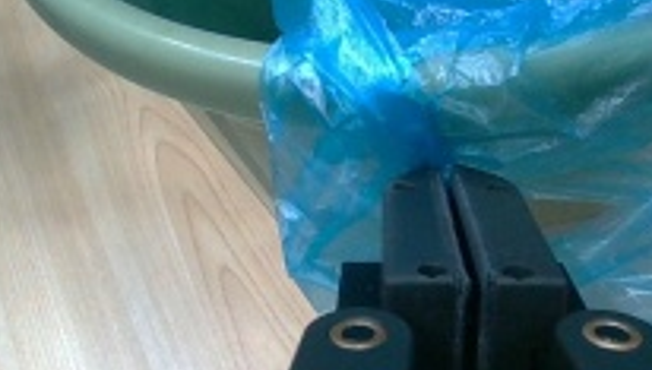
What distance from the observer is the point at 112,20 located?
116 mm

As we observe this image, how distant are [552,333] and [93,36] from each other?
0.088 meters

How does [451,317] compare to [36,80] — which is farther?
[36,80]

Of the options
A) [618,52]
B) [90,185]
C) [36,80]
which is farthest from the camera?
[36,80]

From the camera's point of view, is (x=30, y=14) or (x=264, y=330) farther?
(x=30, y=14)

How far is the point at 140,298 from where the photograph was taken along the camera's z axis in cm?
31.8

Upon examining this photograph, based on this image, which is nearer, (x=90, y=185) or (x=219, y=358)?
(x=219, y=358)

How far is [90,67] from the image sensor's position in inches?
16.38

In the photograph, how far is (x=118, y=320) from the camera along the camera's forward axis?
0.315 metres

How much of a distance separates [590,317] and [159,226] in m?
0.290

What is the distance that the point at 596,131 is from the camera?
0.318 feet

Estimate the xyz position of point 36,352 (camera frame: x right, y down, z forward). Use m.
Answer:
(-0.129, 0.075, 0.316)

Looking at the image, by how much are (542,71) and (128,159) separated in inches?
12.08

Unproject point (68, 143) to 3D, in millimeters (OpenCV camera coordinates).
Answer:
(-139, -22, 384)

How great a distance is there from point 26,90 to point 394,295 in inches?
15.46

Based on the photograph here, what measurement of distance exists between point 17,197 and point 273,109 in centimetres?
31.5

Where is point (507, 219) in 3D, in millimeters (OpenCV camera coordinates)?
(23, 4, 86)

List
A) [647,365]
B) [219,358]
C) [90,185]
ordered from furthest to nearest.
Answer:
[90,185] → [219,358] → [647,365]

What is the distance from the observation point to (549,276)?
0.239 feet

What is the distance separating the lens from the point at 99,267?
33.4cm

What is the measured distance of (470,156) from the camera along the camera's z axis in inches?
4.08

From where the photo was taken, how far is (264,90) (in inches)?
3.73
